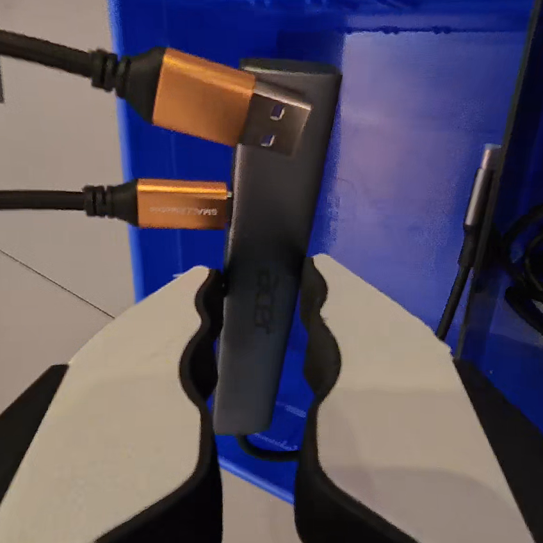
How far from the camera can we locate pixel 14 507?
0.212ft

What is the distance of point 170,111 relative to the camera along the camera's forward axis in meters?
0.10

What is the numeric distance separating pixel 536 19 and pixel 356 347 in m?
0.12

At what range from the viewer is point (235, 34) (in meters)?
0.25

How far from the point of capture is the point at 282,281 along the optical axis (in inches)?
5.20

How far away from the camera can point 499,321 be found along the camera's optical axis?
26.1cm

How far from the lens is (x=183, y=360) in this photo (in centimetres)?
9.2

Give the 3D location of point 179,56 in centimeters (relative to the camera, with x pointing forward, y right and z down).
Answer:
(9.9, -1.7, -3.9)

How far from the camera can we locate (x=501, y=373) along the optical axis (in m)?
0.27

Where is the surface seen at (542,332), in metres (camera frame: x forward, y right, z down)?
(0.242, 0.126, 0.029)

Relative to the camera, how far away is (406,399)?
0.08 metres

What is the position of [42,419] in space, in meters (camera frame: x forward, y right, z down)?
(0.078, -0.036, 0.023)

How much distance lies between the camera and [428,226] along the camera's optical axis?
26.5 cm
